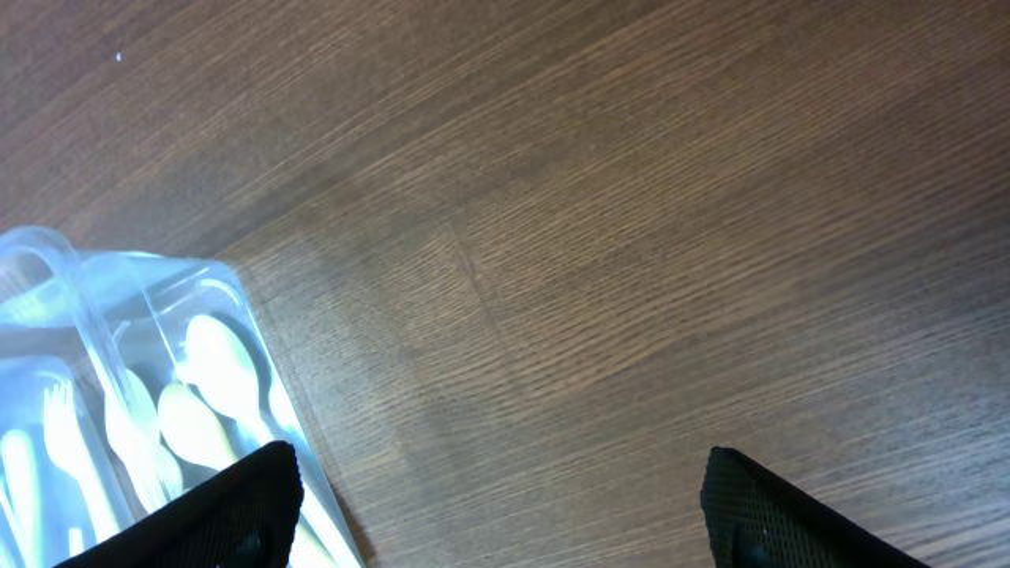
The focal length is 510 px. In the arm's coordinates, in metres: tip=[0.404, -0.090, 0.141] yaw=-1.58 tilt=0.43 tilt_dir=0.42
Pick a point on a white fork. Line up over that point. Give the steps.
White fork: at (65, 440)
Going straight down, the gripper lands at: (562, 343)
Offset right in the image: about -0.303 m
Offset up in the image: about -0.072 m
Image right, in the arm's axes = (cos(yaw), sin(yaw)) = (cos(-1.58), sin(-1.58)) = (-0.009, -1.000)
Image up, in the arm's axes = (-sin(yaw), cos(yaw)) = (1.000, -0.009)
Move = offset right * image right + offset up * image up = -0.303 * (-0.009, -1.000) + (-0.072) * (1.000, -0.009) = (-0.069, 0.304) m
Goal = tip + move = (0.404, -0.090) + (-0.069, 0.304) = (0.335, 0.214) m
Distance to move = sqrt((-0.069)^2 + 0.304^2) = 0.312 m
Lined up already (within 0.02 m)? 0.312 >= 0.02, so no
